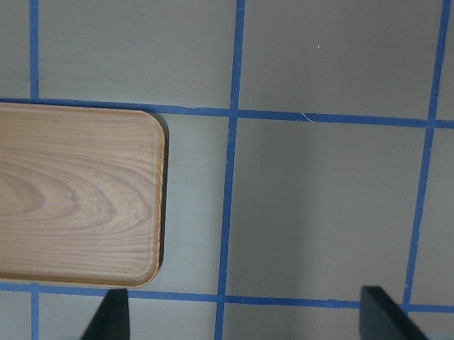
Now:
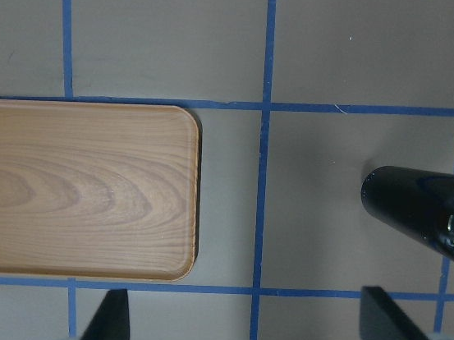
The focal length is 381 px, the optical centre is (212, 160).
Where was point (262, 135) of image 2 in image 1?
[229, 141]
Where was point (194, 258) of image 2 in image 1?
[159, 264]
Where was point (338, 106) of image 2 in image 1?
[305, 114]
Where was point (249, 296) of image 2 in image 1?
[214, 304]
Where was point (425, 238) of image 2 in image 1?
moved
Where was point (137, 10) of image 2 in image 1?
[105, 14]
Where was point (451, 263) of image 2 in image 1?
[414, 274]
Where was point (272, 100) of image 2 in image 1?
[239, 107]
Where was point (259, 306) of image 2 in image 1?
[224, 314]
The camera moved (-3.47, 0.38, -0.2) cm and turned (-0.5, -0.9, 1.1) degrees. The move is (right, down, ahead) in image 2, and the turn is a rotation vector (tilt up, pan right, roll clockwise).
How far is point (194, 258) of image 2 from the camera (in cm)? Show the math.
Match in image 1: (159, 264)
Lens distortion: small
With the camera's turn undone = (159, 264) rotated by (0.5, 0.9, -1.1) degrees = (167, 261)
Parallax in x = 167 - 194 = -27 px
Pixels from centre = 167 - 212 = -45 px
Depth = (focal length × move right - pixels from centre × move ahead) / parallax = (381 × (-3.47) - (-45) × (-0.2)) / (-27) = (-1322.07 - 9) / (-27) = -1331.07 / (-27) = 49.3 cm
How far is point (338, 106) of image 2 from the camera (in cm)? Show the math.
Match in image 1: (305, 114)
Lens distortion: small
With the camera's turn undone = (305, 114) rotated by (0.5, 0.9, -1.1) degrees = (311, 109)
Parallax in x = 311 - 338 = -27 px
Pixels from centre = 311 - 212 = 99 px
Depth = (focal length × move right - pixels from centre × move ahead) / parallax = (381 × (-3.47) - 99 × (-0.2)) / (-27) = (-1322.07 - (-19.8)) / (-27) = -1302.27 / (-27) = 48.2 cm
